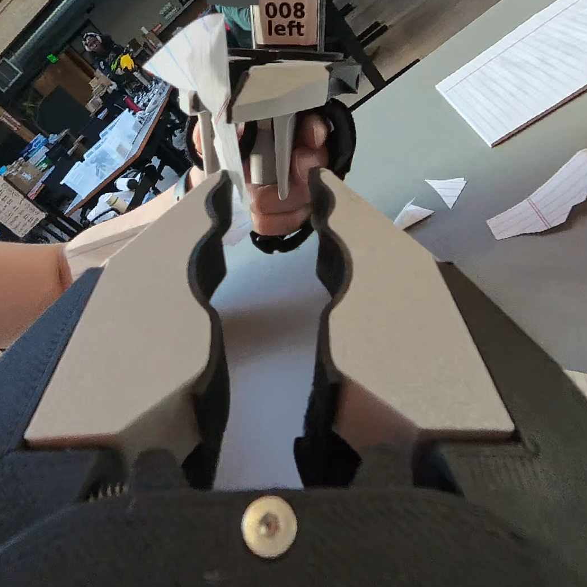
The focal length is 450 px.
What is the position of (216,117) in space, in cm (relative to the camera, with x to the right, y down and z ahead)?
(-2.6, -5.9, 13.8)

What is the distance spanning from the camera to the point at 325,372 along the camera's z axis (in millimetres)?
77

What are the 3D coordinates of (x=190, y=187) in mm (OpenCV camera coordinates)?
(-76, -81, 318)

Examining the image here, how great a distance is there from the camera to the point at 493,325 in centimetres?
8.4

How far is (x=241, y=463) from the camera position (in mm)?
301

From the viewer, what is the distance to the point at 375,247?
100 millimetres

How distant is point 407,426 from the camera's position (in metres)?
0.07

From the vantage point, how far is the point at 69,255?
455 millimetres

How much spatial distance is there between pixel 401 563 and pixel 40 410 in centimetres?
5.2

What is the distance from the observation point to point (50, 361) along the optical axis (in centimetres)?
7.6

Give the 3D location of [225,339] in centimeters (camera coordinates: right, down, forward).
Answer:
(-5.8, 3.1, 38.7)

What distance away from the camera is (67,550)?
0.176 feet

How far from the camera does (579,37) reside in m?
0.31
